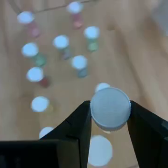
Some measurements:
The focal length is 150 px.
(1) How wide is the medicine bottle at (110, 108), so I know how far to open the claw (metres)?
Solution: 0.027 metres
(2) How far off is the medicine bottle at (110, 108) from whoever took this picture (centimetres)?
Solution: 9.6 centimetres
